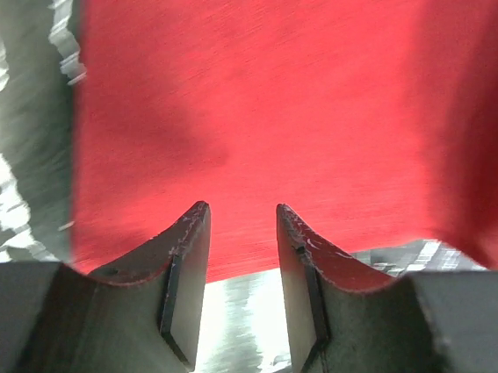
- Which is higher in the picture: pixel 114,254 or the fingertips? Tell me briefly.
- The fingertips are higher in the picture.
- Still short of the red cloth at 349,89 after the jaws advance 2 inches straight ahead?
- Yes
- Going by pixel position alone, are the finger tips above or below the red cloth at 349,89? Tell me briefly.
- In the picture, the finger tips are below the red cloth at 349,89.
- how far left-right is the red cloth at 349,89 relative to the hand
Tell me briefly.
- Estimate: 2.3 inches right.
